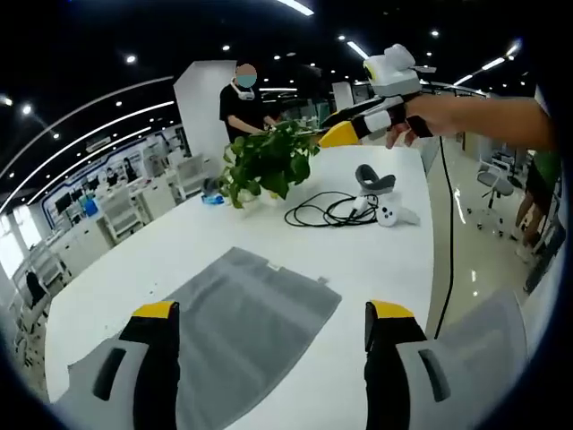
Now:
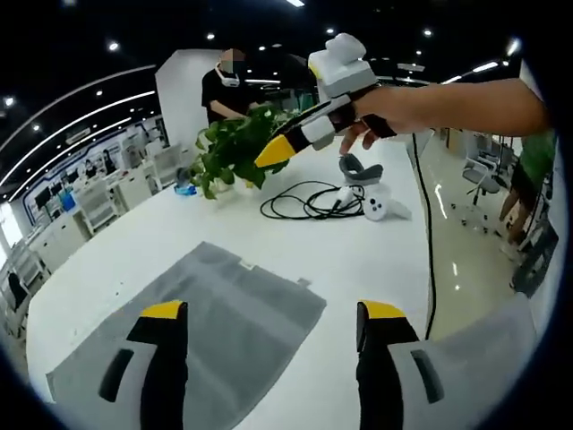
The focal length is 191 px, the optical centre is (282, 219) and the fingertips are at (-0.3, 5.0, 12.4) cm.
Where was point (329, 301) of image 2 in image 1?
[344, 296]
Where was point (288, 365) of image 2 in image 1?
[307, 349]
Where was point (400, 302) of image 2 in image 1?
[409, 302]
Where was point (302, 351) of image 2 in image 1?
[319, 338]
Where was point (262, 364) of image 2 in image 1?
[285, 348]
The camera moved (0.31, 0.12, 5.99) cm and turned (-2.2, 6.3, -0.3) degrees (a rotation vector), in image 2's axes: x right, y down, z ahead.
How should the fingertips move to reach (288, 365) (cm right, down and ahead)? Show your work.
Same point in image 1: (307, 349)
Lens distortion: too large to triangulate
Depth ≈ 20.3 cm
Right of the camera ≈ 0.8 cm
Down from the camera ≈ 19.8 cm
Offset = (right, down, depth) − fingertips = (0.8, 19.8, 20.3) − (-0.3, 5.0, 12.4) = (1.1, 14.8, 7.9) cm
Is that point where the fingertips would close? no
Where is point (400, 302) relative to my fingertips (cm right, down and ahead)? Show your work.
Same point in image 1: (409, 302)
Lens distortion: too large to triangulate
Depth ≈ 25.0 cm
Right of the camera ≈ 19.6 cm
Down from the camera ≈ 13.8 cm
Offset = (right, down, depth) − fingertips = (19.6, 13.8, 25.0) − (-0.3, 5.0, 12.4) = (19.9, 8.8, 12.6) cm
Is that point where the fingertips would close? no
